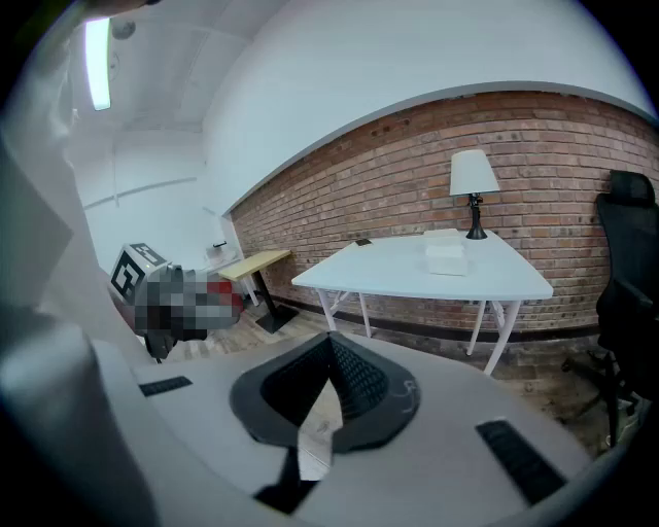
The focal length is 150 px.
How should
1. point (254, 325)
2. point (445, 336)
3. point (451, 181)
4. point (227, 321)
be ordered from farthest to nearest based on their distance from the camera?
1. point (254, 325)
2. point (445, 336)
3. point (451, 181)
4. point (227, 321)

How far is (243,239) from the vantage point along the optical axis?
2.169 m

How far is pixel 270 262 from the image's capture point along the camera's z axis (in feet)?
4.417

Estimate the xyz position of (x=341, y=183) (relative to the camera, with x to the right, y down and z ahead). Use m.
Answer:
(0.066, -0.521, 0.974)

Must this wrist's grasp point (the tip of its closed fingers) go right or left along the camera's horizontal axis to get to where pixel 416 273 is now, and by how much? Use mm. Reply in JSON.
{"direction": "right", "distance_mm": 256}

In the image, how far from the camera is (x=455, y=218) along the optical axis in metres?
0.664

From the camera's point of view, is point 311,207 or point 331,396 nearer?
point 331,396

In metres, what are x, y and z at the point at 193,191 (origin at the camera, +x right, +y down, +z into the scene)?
(-2.119, -1.071, 1.800)

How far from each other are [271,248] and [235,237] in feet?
3.451

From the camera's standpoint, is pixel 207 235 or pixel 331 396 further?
pixel 207 235

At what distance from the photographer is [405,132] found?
63.7 cm

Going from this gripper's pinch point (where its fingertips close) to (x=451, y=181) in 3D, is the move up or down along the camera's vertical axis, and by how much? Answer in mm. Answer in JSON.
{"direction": "up", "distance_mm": 404}

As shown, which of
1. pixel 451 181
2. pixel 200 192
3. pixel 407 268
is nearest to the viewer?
pixel 407 268

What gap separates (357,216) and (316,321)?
1.084 metres

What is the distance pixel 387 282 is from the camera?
0.418 meters

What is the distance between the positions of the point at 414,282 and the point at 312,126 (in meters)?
1.044

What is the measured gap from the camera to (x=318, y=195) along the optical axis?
43.78 inches

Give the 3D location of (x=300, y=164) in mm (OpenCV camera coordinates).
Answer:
(-246, -769, 1098)

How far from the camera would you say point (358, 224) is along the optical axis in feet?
3.320

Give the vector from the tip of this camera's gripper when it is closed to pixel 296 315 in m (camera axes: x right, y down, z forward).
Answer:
(-0.394, 0.557, 1.582)

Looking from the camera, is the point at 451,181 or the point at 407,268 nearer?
the point at 407,268

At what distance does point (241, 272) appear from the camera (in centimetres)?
118.3

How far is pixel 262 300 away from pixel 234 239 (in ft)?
3.574

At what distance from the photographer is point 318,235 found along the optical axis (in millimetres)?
1253

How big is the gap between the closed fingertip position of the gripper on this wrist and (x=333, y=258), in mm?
662

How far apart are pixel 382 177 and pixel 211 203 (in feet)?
8.278

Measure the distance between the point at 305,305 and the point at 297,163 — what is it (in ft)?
4.721
